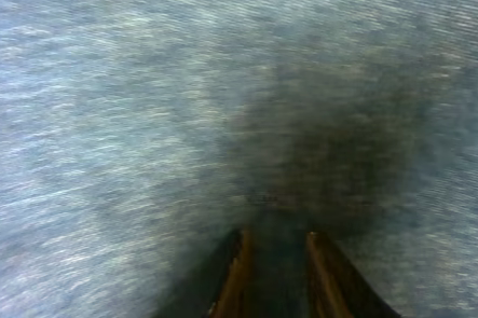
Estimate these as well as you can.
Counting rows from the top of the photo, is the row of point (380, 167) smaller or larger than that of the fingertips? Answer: Smaller.
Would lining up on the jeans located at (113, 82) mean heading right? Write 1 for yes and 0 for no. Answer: 0
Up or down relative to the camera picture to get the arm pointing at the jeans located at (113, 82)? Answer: Up.
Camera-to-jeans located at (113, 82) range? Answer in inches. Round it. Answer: 4 in.
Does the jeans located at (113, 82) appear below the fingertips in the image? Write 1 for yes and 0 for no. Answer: 0.
